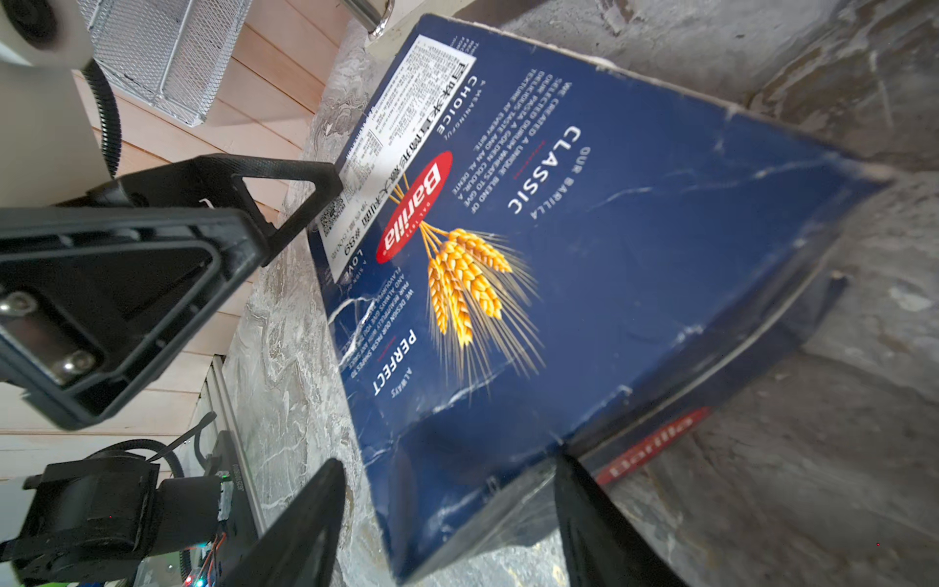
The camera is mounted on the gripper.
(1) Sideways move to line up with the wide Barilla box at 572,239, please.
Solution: Looks like 0.034 m to the right.
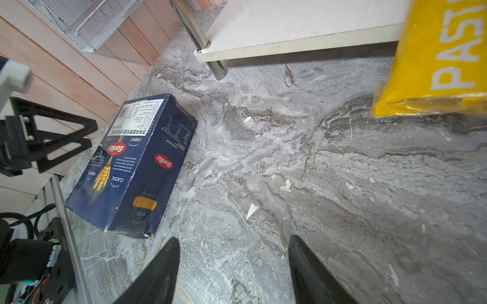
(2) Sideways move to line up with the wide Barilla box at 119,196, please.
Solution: Looks like 0.137 m to the left.
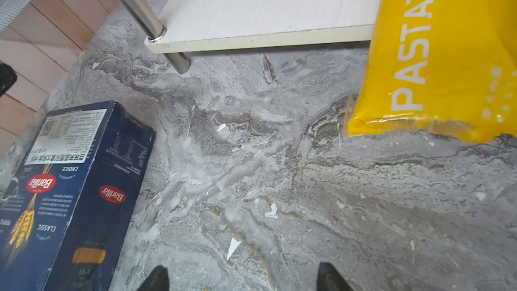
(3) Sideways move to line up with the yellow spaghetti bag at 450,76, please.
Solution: Looks like 0.114 m to the right.
